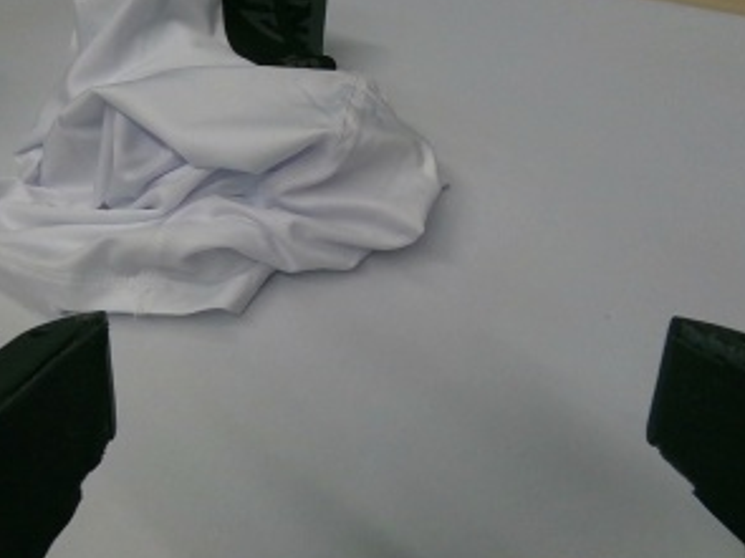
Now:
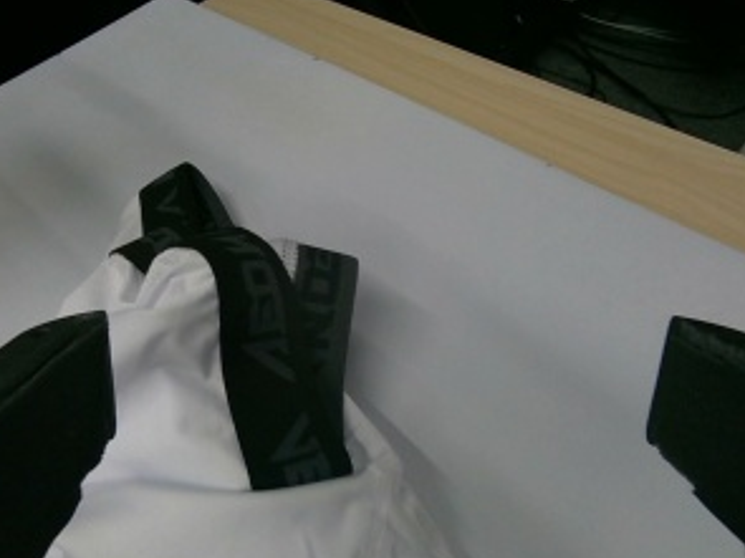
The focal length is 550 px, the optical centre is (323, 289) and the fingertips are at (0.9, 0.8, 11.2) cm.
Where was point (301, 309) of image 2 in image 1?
[286, 2]
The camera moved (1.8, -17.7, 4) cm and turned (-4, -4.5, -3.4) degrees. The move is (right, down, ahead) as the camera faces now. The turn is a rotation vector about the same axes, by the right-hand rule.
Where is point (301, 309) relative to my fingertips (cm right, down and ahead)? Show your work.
Match in image 1: (286, 2)
Lens distortion: small
Corrected for the turn = (286, 2) rotated by (4, 4.5, 3.4) degrees = (348, -49)
Disparity in y = -49 − 309 = -358 px
Pixels from centre = -49 − 289 = -338 px
Depth = (focal length × move down − pixels from centre × move ahead) ÷ disparity = (550 × (-17.7) − (-338) × 4) ÷ (-358) = (-9735 − (-1352)) ÷ (-358) = -8383 ÷ (-358) = 23.4 cm
Right of the camera = (x − centre x) × depth ÷ focal length = (301 − 323) × 23.4 ÷ 550 = -0.9 cm
Down from the camera = (y − centre y) × depth ÷ focal length = (309 − 289) × 23.4 ÷ 550 = 0.9 cm
Offset = (right, down, depth) − fingertips = (-0.9, 0.9, 23.4) − (0.9, 0.8, 11.2) = (-1.8, 0.1, 12.2) cm
Is that point where the fingertips would close? no
